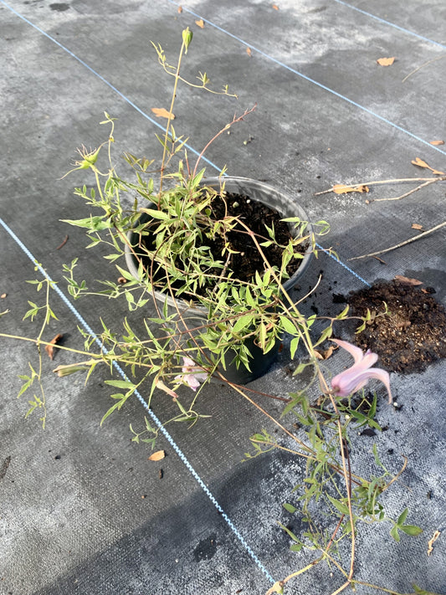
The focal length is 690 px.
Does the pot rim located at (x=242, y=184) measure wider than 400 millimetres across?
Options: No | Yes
No

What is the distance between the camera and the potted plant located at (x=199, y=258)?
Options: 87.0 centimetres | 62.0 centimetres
62.0 centimetres

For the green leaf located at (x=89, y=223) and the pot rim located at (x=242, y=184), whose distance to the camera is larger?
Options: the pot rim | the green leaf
the pot rim

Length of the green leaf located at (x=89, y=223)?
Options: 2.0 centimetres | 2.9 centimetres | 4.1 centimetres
4.1 centimetres

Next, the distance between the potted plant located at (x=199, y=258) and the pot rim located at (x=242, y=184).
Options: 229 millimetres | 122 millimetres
122 millimetres

